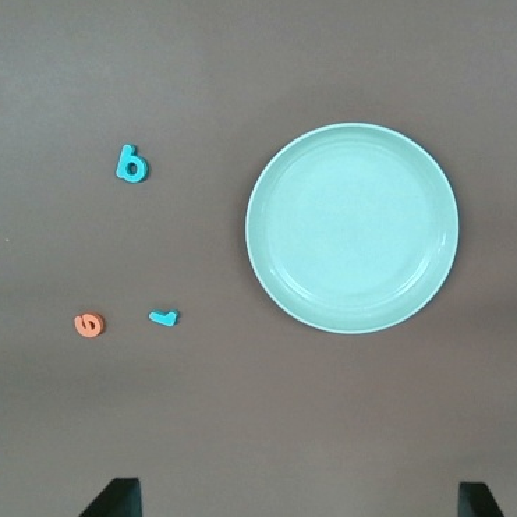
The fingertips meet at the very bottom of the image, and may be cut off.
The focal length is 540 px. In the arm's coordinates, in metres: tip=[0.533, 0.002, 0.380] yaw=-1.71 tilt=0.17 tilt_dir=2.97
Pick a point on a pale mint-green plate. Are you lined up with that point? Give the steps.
Pale mint-green plate: pixel (351, 229)
Spot straight below the gripper: (327, 249)
Offset right in the picture ≈ 0.025 m
Offset up in the picture ≈ 0.020 m
Picture right, in the arm's axes = (cos(yaw), sin(yaw)) = (cos(-1.71), sin(-1.71)) = (-0.139, -0.990)
Picture up, in the arm's axes = (-sin(yaw), cos(yaw)) = (0.990, -0.139)
Move = offset right × picture right + offset up × picture up = 0.025 × (-0.139, -0.990) + 0.020 × (0.990, -0.139) = (0.016, -0.028) m
New position = tip + move = (0.533, 0.002) + (0.016, -0.028) = (0.549, -0.026) m
Length of the move = √(0.016² + (-0.028)²) = 0.032 m
Lined up (within 0.02 m)? 0.032 ≥ 0.02, so no
